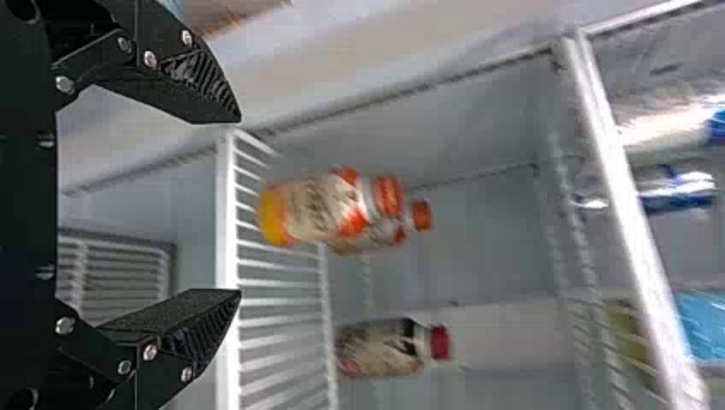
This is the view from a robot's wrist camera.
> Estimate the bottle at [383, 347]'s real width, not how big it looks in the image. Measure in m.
Best guess: 0.058 m.
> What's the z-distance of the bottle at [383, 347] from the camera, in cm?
Its depth is about 40.4 cm.
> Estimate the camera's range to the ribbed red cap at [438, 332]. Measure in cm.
40.7 cm, roughly.
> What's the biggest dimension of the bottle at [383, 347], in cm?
I make the bottle at [383, 347] about 12.4 cm.
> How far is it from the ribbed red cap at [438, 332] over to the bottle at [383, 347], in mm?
About 62 mm apart.
